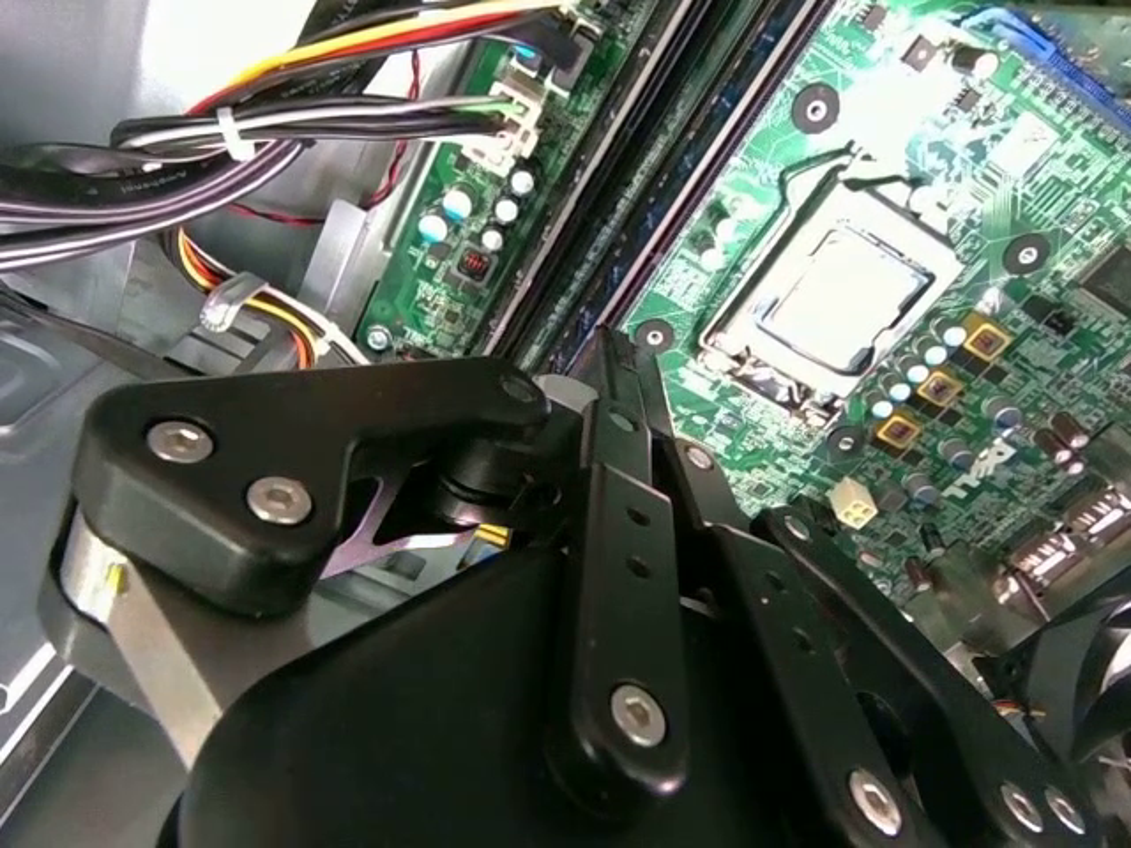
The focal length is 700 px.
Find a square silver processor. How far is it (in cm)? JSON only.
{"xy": [850, 269], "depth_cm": 19.4}
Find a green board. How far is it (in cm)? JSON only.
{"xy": [1015, 163], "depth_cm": 18.1}
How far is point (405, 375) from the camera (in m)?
0.103
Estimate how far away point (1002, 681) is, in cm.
23.0
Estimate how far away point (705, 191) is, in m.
0.186
